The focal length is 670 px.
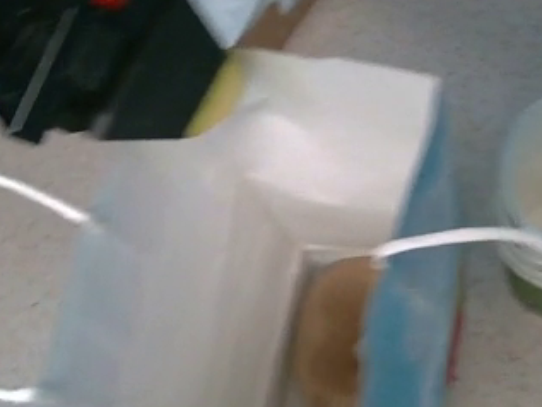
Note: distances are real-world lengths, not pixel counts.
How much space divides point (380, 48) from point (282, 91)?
0.339m

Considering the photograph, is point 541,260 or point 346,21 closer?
point 541,260

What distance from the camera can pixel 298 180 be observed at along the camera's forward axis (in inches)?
13.23

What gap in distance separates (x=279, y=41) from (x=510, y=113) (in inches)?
8.40

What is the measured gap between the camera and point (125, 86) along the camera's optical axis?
0.222 meters

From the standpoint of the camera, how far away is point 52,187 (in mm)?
637

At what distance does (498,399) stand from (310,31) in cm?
36.2

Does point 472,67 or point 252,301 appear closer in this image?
point 252,301

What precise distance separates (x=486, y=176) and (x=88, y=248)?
36.3 cm

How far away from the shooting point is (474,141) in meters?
0.537

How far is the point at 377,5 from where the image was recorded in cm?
62.0

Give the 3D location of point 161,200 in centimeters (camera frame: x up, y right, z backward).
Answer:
(0.1, -4.7, -28.7)

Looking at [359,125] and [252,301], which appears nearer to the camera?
[359,125]

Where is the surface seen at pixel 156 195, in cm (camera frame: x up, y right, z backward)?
(0.3, -4.9, -28.5)

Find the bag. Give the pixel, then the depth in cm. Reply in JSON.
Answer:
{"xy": [204, 265], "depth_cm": 32.7}

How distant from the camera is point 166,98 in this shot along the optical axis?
9.37 inches

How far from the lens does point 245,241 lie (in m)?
0.364

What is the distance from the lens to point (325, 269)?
458 millimetres
